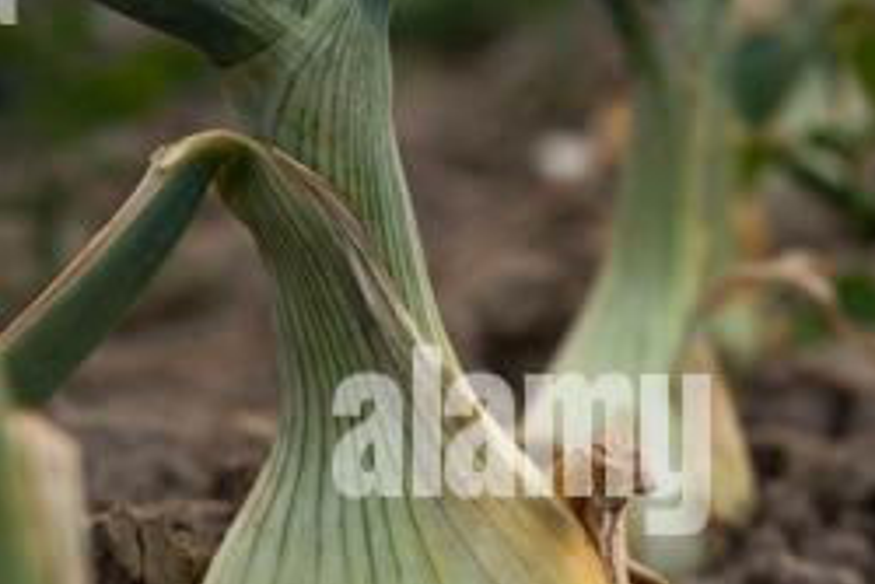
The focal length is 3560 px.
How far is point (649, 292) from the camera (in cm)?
92.3
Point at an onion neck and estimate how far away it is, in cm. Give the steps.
Position in the image: (659, 204)
Edge pixels: (631, 372), (687, 26)
Size in the image = sqrt((687 - 631)^2 + (372 - 26)^2) = 351 px
Actual size: about 9.2 cm
Depth = focal length * actual size / size in the image = 3560 * 9.2 / 351 = 93.3 cm
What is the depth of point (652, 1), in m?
0.926
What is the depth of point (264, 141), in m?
0.720
